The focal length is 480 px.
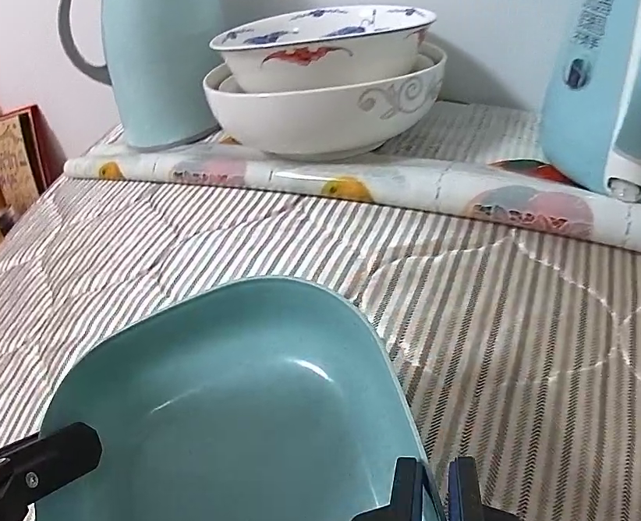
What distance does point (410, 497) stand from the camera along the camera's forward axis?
9.0 centimetres

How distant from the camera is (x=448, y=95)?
0.455m

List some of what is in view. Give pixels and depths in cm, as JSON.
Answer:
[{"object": "teal dish", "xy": [237, 442], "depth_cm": 15.7}, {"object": "striped cloth", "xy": [582, 380], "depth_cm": 20.9}]

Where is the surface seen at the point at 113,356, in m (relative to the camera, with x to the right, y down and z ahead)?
(-0.079, 0.032, 0.167)

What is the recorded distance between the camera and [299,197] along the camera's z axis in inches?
13.99

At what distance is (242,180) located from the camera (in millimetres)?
363

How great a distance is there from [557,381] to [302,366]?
133 millimetres

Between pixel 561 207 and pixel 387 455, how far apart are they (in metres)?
0.206

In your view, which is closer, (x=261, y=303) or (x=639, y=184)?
(x=261, y=303)

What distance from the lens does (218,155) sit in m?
0.390

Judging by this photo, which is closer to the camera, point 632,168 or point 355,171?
point 632,168

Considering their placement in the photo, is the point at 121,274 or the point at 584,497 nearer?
the point at 584,497

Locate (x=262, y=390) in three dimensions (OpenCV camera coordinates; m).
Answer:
(-0.021, 0.045, 0.165)

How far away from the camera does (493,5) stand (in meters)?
0.379

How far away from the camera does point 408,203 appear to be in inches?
12.40

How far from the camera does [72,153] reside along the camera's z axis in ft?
2.441

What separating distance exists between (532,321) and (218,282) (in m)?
0.193

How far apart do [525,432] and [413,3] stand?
39.1 cm
